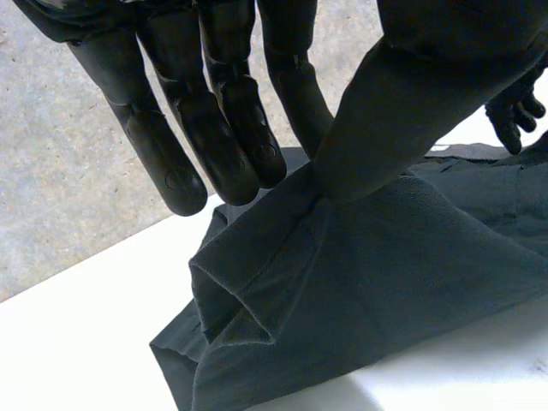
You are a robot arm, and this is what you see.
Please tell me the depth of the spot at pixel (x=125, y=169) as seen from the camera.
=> 66.6 cm
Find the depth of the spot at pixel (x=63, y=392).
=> 36.4 cm
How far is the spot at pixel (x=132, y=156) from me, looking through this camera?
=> 66.7 cm
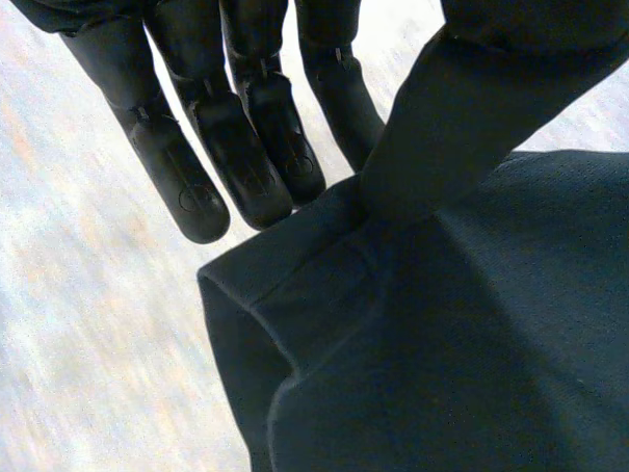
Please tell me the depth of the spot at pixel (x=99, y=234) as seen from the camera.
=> 54.9 cm
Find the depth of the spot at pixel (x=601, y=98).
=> 72.9 cm
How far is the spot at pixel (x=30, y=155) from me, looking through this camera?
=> 54.9 cm
